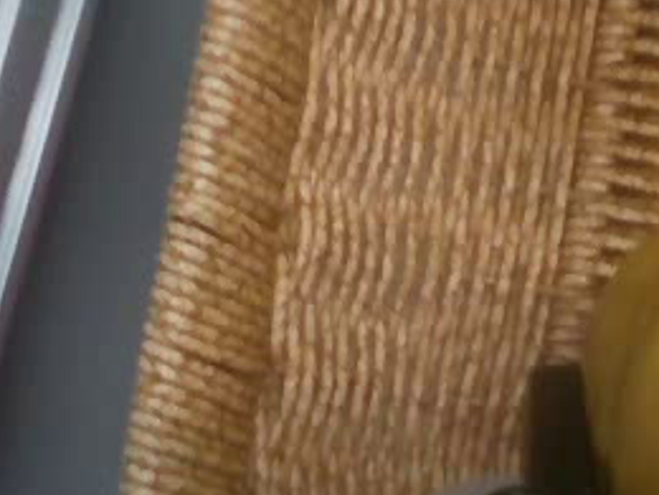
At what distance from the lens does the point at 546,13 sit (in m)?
0.29

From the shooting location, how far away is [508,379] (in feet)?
0.91

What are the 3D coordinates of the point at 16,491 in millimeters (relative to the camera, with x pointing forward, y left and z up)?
(331, 64, -50)

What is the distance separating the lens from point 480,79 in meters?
0.28

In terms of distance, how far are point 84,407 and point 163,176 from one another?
0.166ft

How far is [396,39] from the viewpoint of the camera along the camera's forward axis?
10.83 inches

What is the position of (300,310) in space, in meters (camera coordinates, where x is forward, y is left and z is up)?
(0.267, 0.005, -0.011)

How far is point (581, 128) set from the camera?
285 millimetres

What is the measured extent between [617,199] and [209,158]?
80 mm

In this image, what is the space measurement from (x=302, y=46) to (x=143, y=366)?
0.06m

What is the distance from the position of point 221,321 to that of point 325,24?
0.06 meters

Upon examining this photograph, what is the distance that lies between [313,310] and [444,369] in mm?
27

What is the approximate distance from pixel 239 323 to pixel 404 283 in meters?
0.03

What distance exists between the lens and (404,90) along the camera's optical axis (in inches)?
10.86

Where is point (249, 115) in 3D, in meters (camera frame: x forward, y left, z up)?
(0.255, 0.013, 0.022)

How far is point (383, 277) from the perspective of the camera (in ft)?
0.90

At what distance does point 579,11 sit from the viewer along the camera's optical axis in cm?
28.6

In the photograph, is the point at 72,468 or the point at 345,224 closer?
the point at 345,224

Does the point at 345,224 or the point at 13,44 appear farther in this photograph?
the point at 13,44

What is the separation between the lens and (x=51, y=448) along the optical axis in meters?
0.33
